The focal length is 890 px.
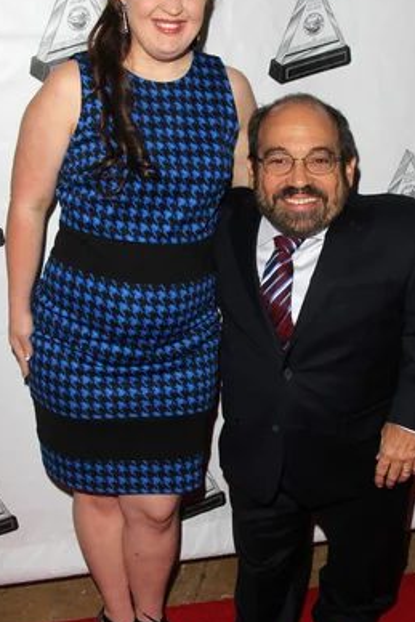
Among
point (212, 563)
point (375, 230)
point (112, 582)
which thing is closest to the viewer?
point (375, 230)

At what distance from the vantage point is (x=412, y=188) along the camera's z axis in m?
2.47

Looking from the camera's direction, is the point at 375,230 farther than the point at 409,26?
No

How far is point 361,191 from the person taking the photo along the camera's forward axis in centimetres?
245

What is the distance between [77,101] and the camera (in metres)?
1.84

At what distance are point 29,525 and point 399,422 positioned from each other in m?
1.22

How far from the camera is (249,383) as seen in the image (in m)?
1.91

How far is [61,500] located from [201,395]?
0.78 metres

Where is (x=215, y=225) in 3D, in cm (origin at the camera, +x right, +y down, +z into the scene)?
(2, -19, 199)

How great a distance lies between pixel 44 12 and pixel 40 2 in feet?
0.07

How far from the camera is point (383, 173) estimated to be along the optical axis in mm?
2449

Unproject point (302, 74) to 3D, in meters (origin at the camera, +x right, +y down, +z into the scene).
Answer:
(0.25, -0.62, 2.33)

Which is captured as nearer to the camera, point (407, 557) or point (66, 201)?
point (66, 201)

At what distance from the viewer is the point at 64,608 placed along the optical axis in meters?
2.61

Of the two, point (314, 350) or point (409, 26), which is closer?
point (314, 350)

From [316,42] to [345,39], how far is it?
8 cm

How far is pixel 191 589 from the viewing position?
105 inches

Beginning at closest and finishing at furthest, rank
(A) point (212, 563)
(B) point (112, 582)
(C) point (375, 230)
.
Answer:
(C) point (375, 230) < (B) point (112, 582) < (A) point (212, 563)

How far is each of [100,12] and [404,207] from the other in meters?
0.92

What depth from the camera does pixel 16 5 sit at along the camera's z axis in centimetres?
216

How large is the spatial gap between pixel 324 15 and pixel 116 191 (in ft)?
2.81

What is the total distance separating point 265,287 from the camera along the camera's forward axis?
1891mm

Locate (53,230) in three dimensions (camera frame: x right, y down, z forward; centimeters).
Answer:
(-40, -21, 233)
